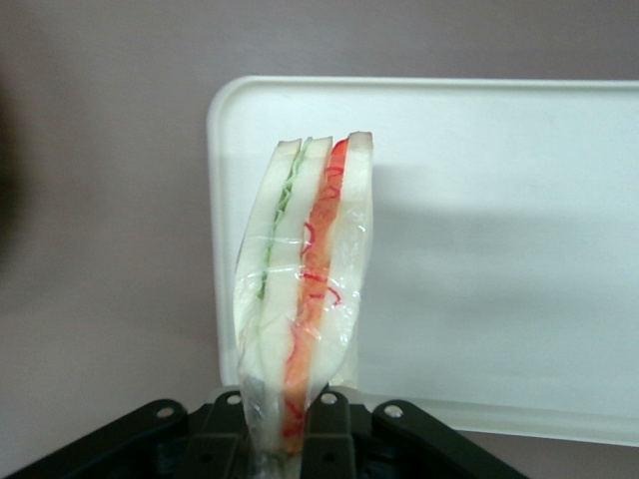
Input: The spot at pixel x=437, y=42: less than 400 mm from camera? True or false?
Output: true
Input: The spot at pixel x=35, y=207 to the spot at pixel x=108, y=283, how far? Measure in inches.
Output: roughly 3.3 in
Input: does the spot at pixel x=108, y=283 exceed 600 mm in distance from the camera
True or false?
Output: false
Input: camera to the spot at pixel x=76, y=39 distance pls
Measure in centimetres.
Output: roughly 27.7 cm
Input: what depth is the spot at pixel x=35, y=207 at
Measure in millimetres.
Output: roughly 315 mm
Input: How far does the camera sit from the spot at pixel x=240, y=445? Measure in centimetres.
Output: roughly 9.8 cm
